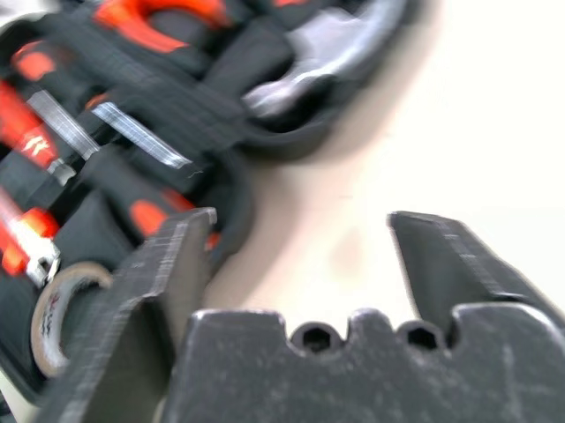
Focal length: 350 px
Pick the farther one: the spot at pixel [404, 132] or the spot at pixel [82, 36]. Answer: spot at pixel [82, 36]
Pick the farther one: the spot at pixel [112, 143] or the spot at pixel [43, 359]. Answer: spot at pixel [112, 143]
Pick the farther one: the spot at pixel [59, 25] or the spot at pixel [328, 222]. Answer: spot at pixel [59, 25]
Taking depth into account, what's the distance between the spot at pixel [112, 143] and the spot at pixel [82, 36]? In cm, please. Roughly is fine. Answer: 9
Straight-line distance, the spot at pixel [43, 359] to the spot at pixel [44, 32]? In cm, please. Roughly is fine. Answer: 21
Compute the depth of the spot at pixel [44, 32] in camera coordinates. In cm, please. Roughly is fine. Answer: 23
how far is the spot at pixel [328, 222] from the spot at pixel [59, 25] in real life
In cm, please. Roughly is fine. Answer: 22
